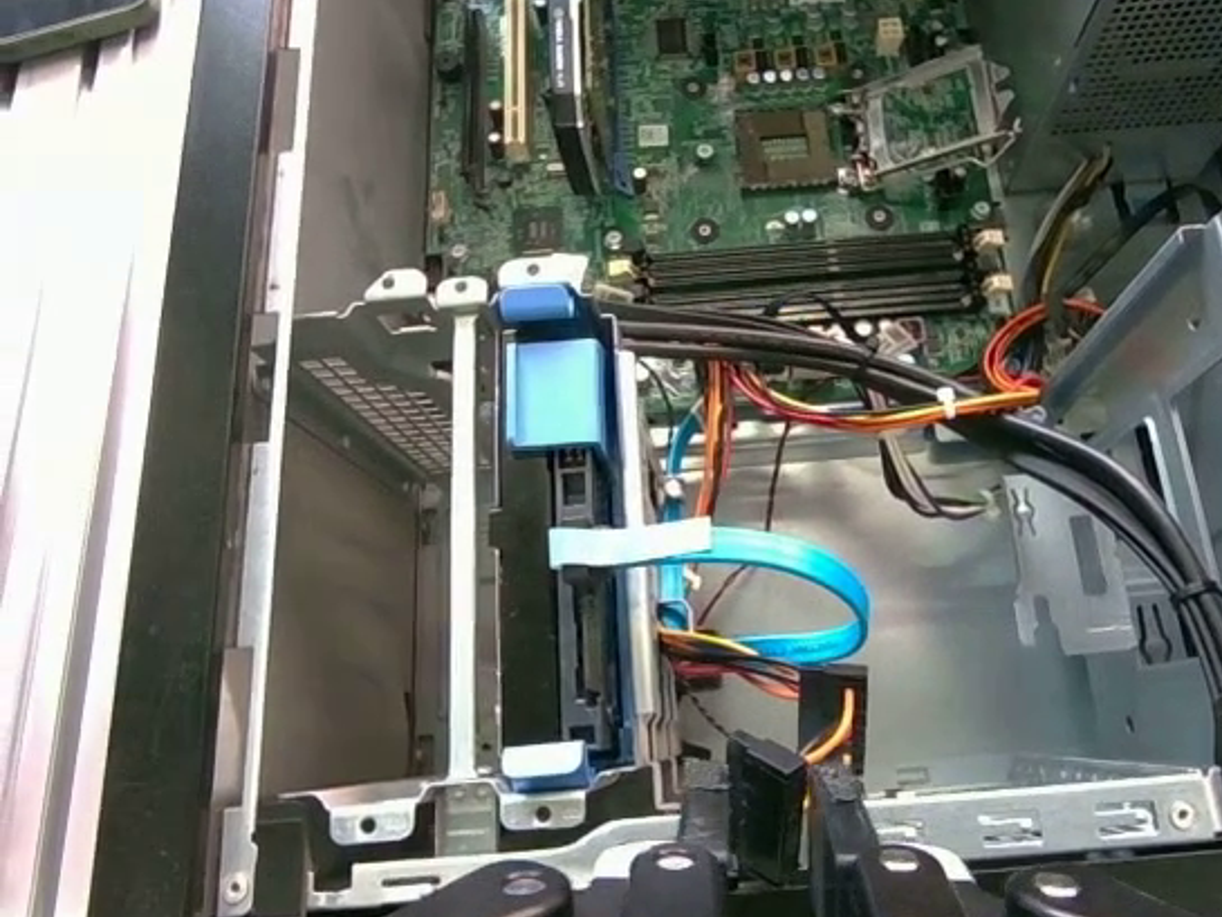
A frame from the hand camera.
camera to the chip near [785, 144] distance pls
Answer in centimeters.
39.1 cm, roughly.

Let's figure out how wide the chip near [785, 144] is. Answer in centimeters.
It's about 4.1 cm across.

